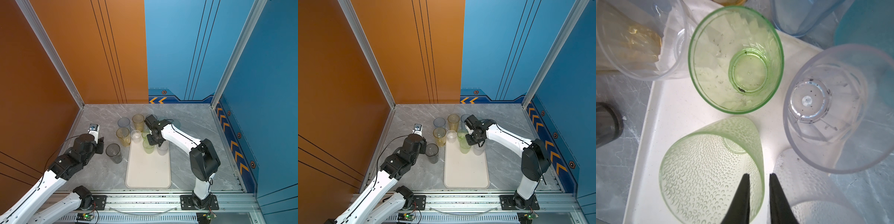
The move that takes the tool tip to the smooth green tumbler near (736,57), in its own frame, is 1.2 inches to the left, 2.7 inches up and 4.5 inches forward.
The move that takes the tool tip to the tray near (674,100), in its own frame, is 4.9 inches to the left, 0.5 inches up and 4.3 inches forward.
